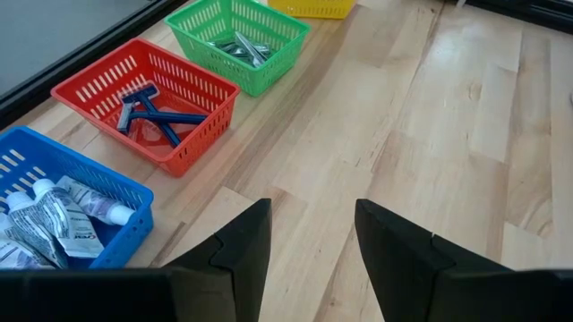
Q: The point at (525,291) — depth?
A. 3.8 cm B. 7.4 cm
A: A.
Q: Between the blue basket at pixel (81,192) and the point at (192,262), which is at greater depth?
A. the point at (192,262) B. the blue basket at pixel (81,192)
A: B.
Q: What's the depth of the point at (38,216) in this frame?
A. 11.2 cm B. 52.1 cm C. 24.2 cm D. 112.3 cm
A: C.
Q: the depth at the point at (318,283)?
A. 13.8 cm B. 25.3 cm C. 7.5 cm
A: B.
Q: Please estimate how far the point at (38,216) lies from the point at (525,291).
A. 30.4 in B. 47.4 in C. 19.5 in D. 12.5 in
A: D.
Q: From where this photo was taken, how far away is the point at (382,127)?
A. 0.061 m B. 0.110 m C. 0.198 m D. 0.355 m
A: D.
